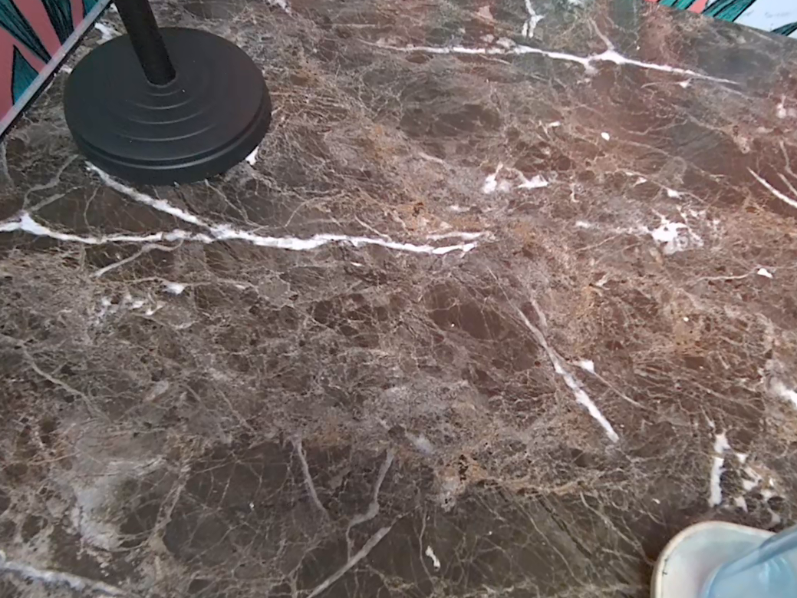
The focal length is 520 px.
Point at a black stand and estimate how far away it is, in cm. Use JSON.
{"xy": [169, 107], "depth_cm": 29.9}
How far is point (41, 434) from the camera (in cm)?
23.3
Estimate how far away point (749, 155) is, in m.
0.374
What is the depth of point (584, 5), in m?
0.425
